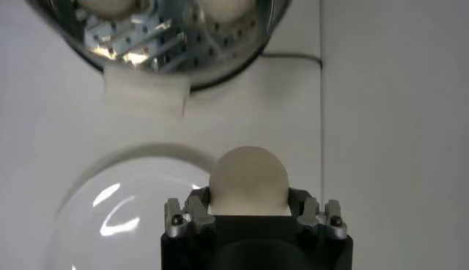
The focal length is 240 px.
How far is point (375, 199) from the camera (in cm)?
50.4
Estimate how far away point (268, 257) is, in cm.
12.3
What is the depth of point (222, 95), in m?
0.46
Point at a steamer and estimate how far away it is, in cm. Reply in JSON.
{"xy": [157, 54], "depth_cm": 30.5}
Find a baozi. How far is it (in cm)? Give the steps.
Position in the image: (248, 180)
Edges: (209, 180), (288, 180)
Size in the image = 288 - 209 = 79 px
Real size ~ 7.3 cm
Distance = focal length * real size / size in the image = 240 * 7.3 / 79 = 22.2 cm
